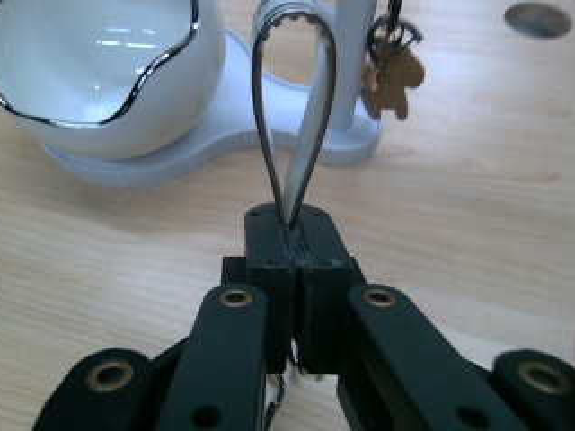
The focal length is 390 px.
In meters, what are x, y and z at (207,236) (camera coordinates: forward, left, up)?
(0.229, 0.048, -0.012)

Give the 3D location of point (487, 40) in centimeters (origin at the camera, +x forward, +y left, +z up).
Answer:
(32.1, -15.7, 13.8)

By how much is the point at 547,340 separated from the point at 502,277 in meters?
0.035

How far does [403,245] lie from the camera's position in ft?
0.748

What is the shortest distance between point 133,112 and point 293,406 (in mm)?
160

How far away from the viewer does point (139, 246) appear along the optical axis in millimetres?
225

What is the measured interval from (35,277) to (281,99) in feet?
0.629

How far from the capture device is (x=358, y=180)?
25.1cm

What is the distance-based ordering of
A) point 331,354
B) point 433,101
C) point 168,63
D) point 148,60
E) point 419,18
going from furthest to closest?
point 419,18, point 433,101, point 148,60, point 168,63, point 331,354

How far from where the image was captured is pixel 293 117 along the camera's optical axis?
0.855 feet

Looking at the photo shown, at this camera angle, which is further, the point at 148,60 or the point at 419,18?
the point at 419,18

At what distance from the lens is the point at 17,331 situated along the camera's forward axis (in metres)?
0.198

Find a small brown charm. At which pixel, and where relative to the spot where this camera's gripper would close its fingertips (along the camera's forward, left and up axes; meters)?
[392,79], offset (0.104, -0.058, 0.080)

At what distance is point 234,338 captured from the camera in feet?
0.207

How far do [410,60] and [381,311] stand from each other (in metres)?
0.171

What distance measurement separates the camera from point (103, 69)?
0.837 ft

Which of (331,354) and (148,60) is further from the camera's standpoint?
(148,60)

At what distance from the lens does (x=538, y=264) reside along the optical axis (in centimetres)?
22.3
